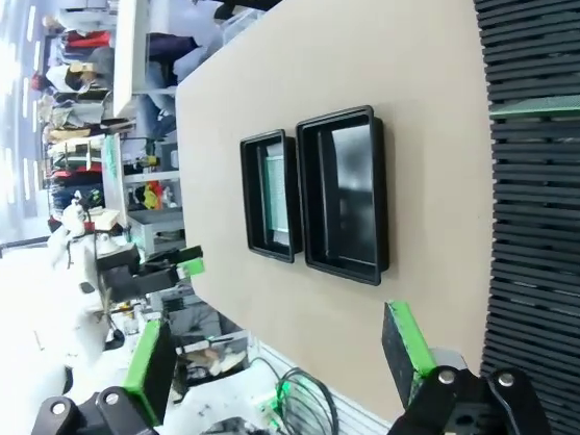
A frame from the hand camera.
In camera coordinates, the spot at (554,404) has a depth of 8.8 inches.
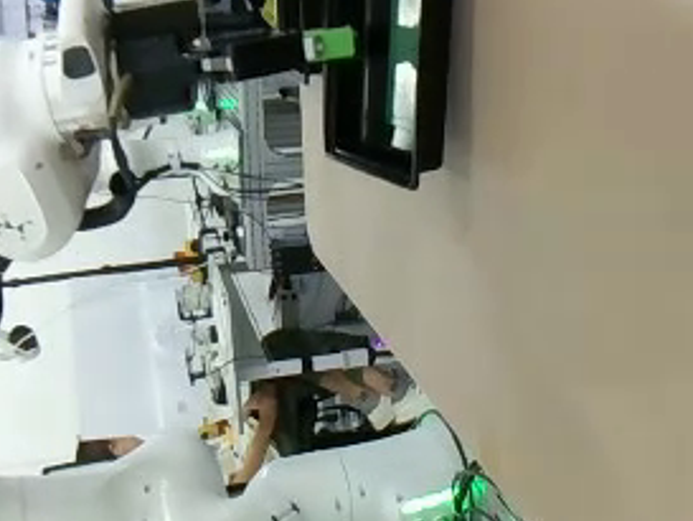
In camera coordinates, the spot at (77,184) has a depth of 27.2 inches.
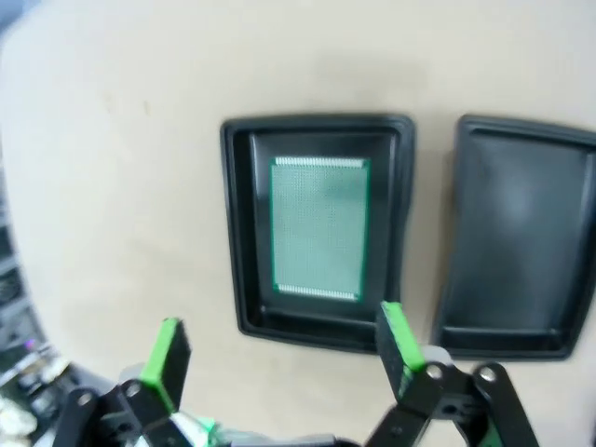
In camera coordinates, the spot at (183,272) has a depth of 13.0 inches.
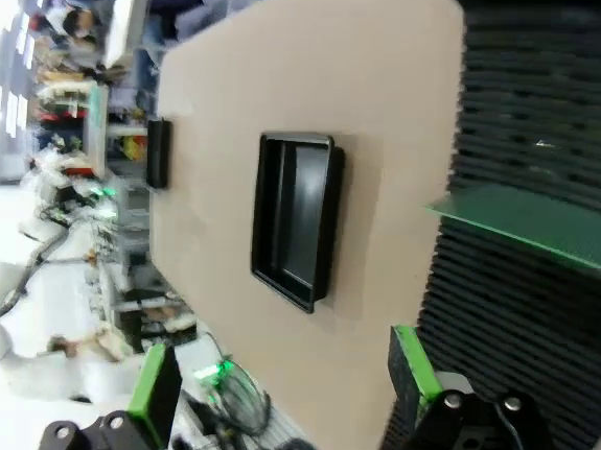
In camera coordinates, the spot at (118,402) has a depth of 29.7 inches.
